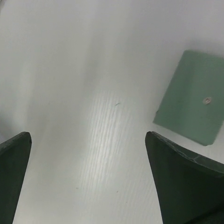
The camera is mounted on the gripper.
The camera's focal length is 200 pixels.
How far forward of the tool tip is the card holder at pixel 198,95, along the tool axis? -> approx. 9.5 centimetres
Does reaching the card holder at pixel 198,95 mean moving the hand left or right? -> right
